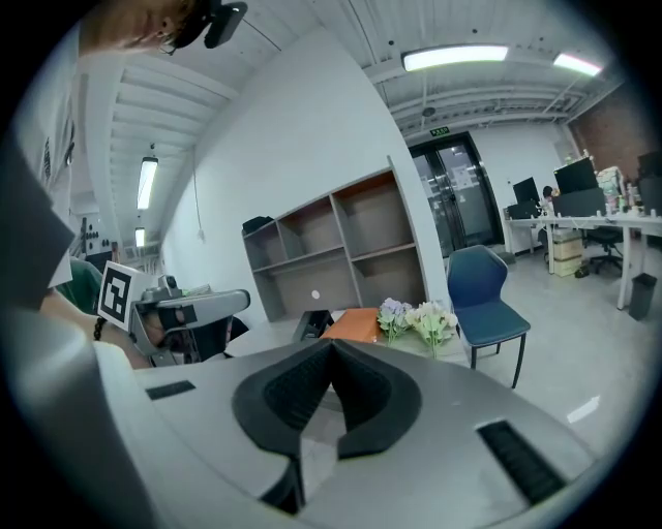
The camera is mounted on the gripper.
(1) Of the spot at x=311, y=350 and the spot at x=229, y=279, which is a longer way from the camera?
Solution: the spot at x=229, y=279
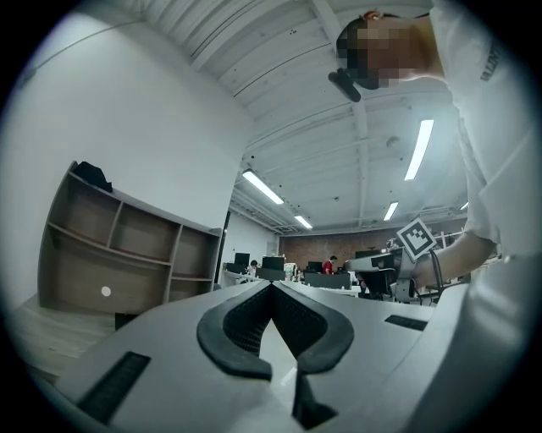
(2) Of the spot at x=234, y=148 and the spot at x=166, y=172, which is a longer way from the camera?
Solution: the spot at x=234, y=148
